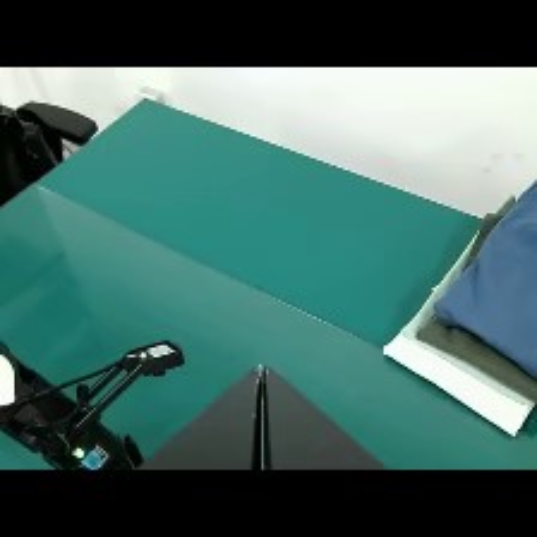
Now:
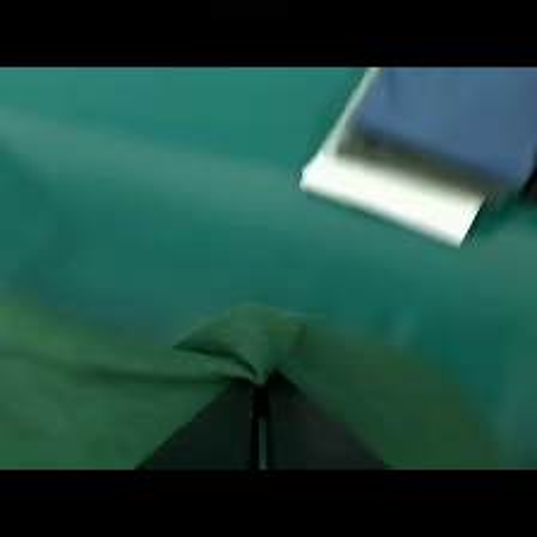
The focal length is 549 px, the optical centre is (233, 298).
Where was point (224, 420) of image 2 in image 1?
on the gripper
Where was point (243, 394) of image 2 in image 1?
on the gripper
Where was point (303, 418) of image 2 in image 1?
on the gripper
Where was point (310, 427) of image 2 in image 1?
on the gripper
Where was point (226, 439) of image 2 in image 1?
on the gripper
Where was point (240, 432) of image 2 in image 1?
on the gripper
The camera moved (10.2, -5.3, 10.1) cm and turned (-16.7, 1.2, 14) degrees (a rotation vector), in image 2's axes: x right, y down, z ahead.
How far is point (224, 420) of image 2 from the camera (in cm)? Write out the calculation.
Same point in image 1: it moves with the camera, so can't triangulate
Depth ≈ 12.7 cm
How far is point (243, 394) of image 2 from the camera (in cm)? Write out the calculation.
Same point in image 1: it moves with the camera, so can't triangulate
Depth ≈ 14.3 cm
